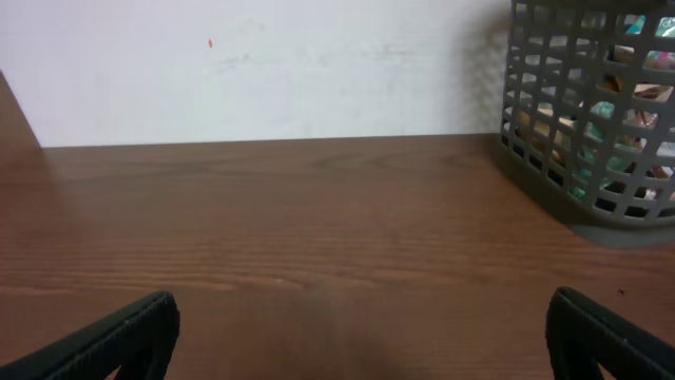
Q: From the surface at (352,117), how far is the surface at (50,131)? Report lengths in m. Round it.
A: 0.55 m
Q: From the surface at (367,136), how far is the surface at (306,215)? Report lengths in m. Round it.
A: 0.25 m
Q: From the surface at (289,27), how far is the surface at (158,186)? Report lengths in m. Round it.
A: 0.31 m
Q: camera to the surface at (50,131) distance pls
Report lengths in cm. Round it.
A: 61 cm
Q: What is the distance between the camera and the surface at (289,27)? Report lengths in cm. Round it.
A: 53 cm
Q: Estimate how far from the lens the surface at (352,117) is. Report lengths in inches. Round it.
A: 24 in
